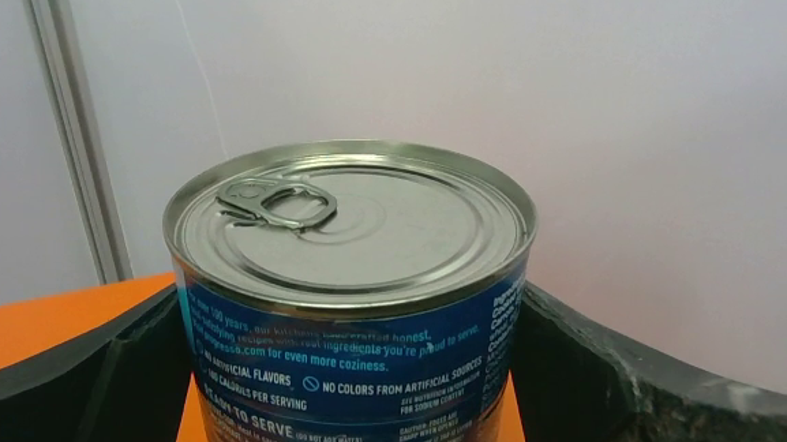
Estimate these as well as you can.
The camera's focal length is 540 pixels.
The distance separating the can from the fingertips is 5.3 cm.
